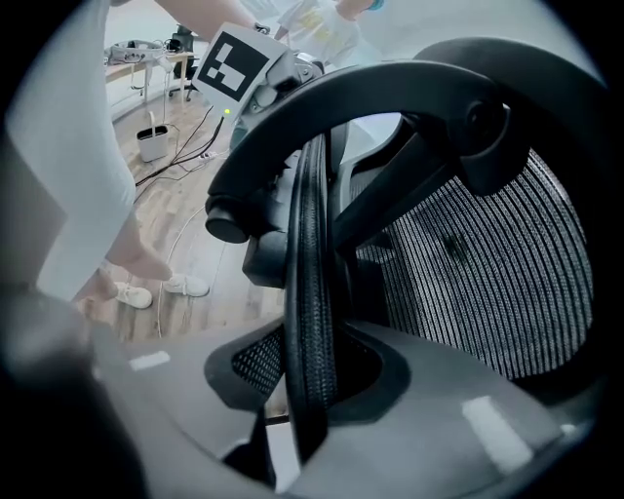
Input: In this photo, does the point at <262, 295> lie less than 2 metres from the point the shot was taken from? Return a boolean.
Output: true
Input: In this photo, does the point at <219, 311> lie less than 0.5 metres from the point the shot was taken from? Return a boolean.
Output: false
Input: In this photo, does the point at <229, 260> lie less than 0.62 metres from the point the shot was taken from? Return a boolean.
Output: false
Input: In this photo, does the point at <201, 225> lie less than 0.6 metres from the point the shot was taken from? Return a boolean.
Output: false
